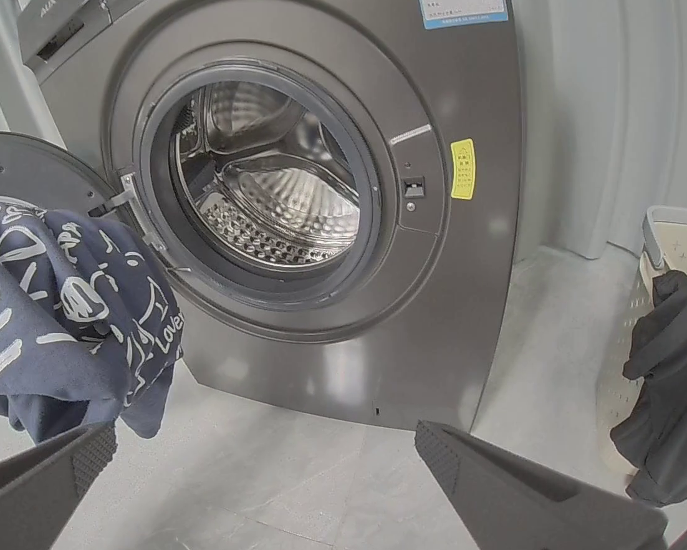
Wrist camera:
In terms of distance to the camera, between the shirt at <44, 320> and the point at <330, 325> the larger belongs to the point at <330, 325>.
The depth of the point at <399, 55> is 0.237 meters.
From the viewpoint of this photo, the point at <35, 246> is 0.133 meters away.
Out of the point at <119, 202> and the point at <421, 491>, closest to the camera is the point at <119, 202>.
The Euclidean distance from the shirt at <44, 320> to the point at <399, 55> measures 0.304 meters.
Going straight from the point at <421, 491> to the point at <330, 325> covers 0.328 meters.
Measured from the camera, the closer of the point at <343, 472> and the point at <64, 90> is the point at <64, 90>.
